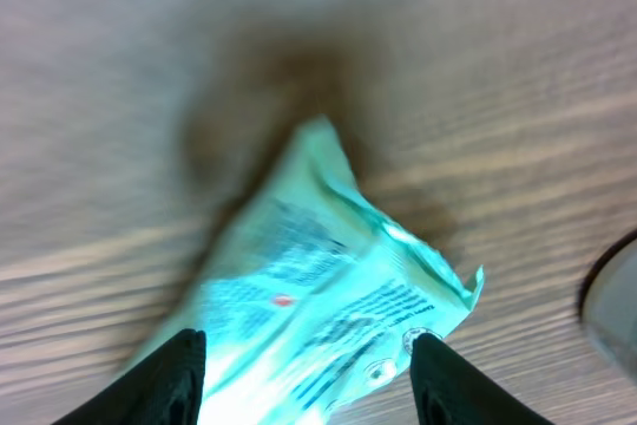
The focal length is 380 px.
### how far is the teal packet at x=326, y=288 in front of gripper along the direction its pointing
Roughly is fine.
Approximately 0.03 metres.

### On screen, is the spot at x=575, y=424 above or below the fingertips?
Below.

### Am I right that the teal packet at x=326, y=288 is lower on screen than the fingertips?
No.

